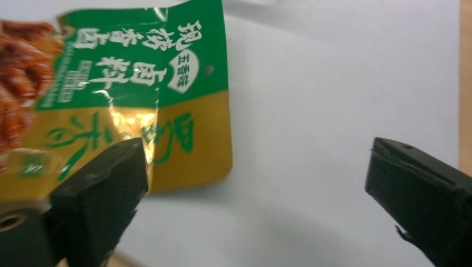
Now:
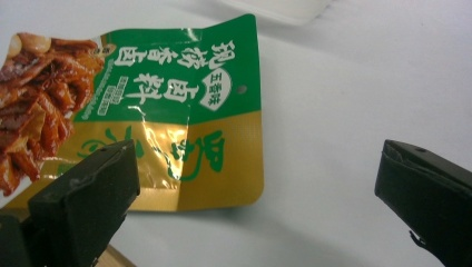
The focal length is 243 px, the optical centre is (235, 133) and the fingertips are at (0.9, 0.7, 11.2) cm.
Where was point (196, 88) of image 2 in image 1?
[163, 70]
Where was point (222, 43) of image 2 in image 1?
[188, 24]
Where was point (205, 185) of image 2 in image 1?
[177, 165]
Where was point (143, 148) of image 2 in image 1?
[111, 134]
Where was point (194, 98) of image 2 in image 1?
[162, 81]
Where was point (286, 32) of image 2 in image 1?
[253, 12]
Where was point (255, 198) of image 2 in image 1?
[224, 173]
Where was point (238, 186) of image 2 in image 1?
[209, 163]
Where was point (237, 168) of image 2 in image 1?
[207, 147]
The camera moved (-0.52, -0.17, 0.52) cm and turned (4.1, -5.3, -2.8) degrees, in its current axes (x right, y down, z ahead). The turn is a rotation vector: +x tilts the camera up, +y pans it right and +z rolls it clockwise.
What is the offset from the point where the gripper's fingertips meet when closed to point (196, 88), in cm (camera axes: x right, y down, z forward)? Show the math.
Match in image 1: (163, 70)
Lens distortion: small
Without the rotation = (163, 70) rotated by (-4.1, 5.3, 2.8) degrees = (190, 87)
Disparity in x = 190 - 196 = -6 px, too small to triangulate
Depth ≈ 18.8 cm
Right of the camera = (x - centre x) × depth / focal length = (196 - 235) × 18.8 / 243 = -3.0 cm
Down from the camera = (y - centre y) × depth / focal length = (88 - 133) × 18.8 / 243 = -3.5 cm
From the fingertips = (right, down, depth) - fingertips = (-3.0, -3.5, 18.8) - (0.9, 0.7, 11.2) = (-3.9, -4.2, 7.6) cm
Would closing now pinch that exact spot? no
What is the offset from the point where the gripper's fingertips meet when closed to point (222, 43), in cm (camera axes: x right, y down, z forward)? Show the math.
Match in image 1: (188, 24)
Lens distortion: small
Without the rotation = (188, 24) rotated by (-4.1, 5.3, 2.8) degrees = (217, 44)
Disparity in x = 217 - 222 = -5 px, too small to triangulate
Depth ≈ 20.4 cm
Right of the camera = (x - centre x) × depth / focal length = (222 - 235) × 20.4 / 243 = -1.1 cm
Down from the camera = (y - centre y) × depth / focal length = (43 - 133) × 20.4 / 243 = -7.6 cm
From the fingertips = (right, down, depth) - fingertips = (-1.1, -7.6, 20.4) - (0.9, 0.7, 11.2) = (-2.0, -8.3, 9.2) cm
Would closing now pinch that exact spot? no
